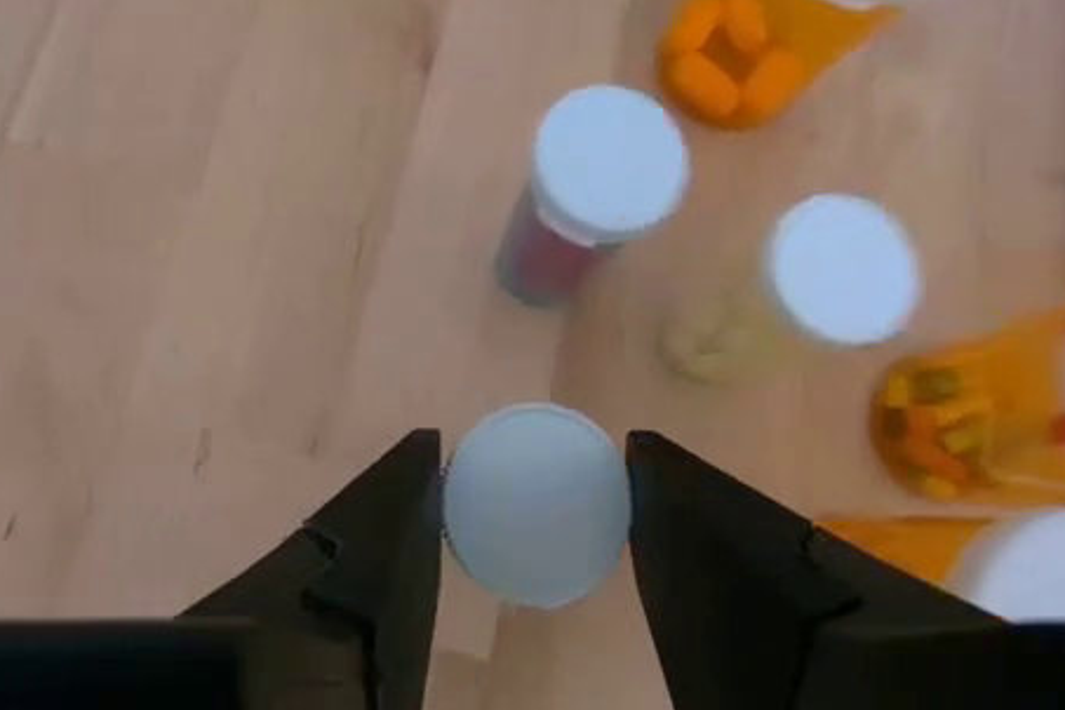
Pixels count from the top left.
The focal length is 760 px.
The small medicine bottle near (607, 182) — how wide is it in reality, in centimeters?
2.3 cm
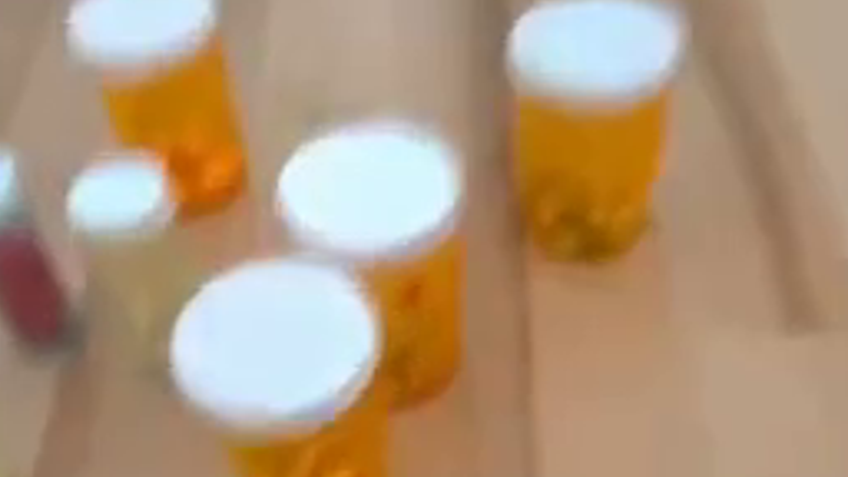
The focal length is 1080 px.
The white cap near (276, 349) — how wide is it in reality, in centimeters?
4.5 cm
